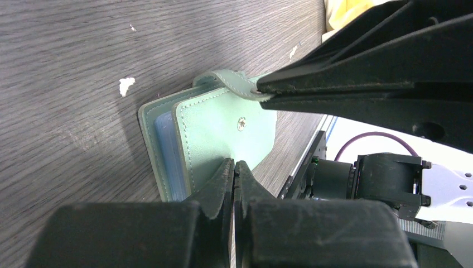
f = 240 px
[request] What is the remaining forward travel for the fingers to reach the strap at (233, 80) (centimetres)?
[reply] 3.0
